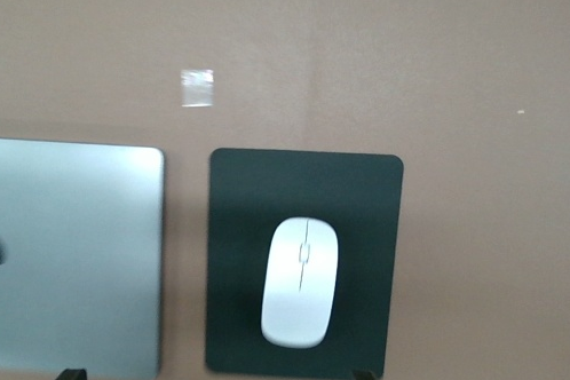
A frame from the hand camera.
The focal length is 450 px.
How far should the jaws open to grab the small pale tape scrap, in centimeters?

~2.6 cm

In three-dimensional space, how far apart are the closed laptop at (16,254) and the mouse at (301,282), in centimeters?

~25.0 cm

